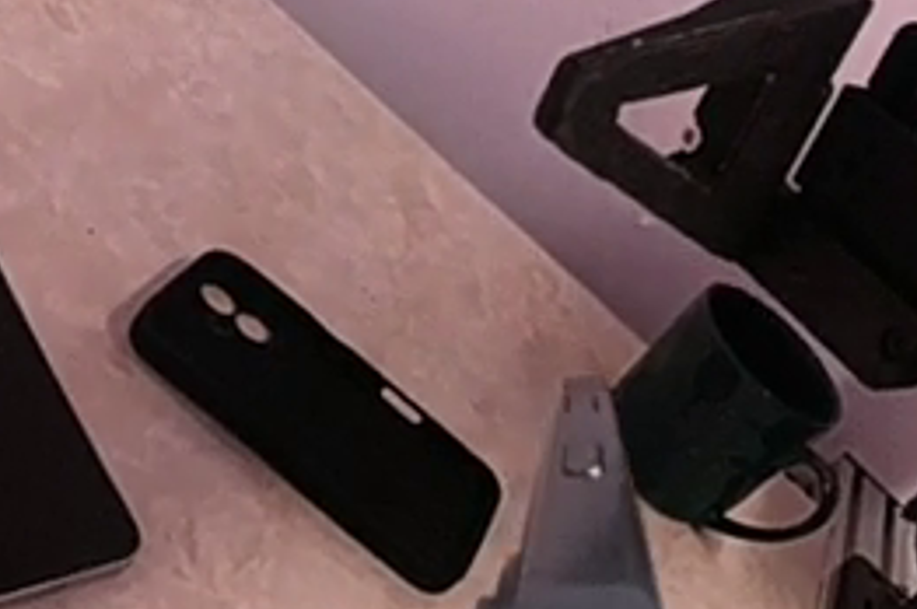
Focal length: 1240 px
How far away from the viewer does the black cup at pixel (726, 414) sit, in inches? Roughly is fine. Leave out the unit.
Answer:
22
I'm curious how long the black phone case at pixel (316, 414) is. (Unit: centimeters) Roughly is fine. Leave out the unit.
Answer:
15
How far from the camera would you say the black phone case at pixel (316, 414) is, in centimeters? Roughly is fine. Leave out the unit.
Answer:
45
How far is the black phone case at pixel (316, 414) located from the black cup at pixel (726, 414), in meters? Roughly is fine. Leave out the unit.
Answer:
0.19
